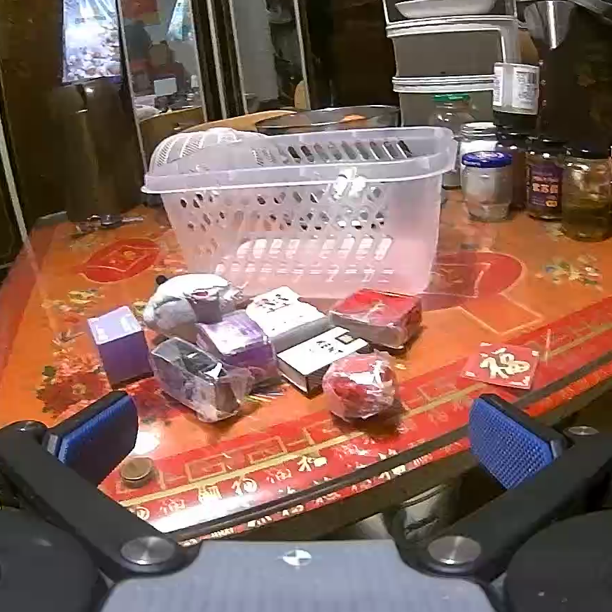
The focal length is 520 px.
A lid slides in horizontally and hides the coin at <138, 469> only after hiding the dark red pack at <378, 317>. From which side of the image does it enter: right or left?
Right.
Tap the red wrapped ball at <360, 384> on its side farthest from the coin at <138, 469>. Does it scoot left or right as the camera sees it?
Left.
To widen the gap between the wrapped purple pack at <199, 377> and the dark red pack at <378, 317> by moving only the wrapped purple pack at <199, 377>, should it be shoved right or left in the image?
Left.
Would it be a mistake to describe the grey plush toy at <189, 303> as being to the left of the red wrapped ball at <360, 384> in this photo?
No.
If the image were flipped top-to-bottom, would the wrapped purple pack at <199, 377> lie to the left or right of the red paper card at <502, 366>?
Left.
